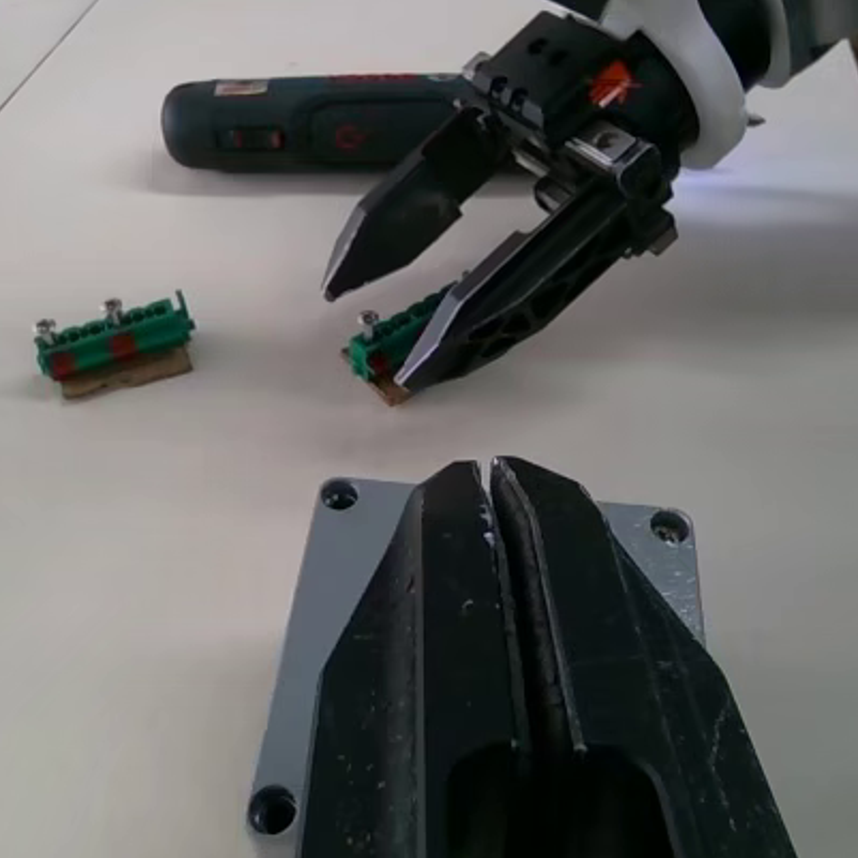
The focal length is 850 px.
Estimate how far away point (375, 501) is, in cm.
18.1
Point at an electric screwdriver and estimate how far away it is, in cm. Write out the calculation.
Pixel: (317, 116)
Endpoints: (309, 78), (309, 170)
Size in pixels = 170 - 78 = 92 px
True size: about 3.4 cm
Depth = focal length * true size / size in pixels = 850 * 3.4 / 92 = 31.4 cm
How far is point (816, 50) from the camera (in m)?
0.243
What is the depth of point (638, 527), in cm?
16.0
